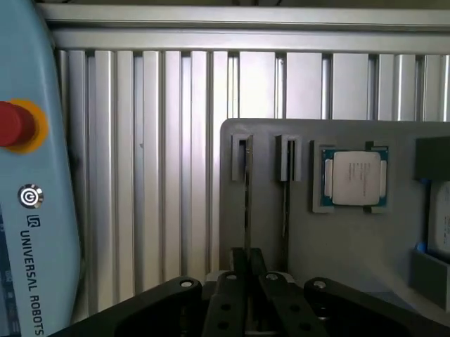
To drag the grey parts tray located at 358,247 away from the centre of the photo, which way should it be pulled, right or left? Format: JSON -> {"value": "right"}
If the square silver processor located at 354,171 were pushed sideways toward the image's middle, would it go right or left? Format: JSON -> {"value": "left"}
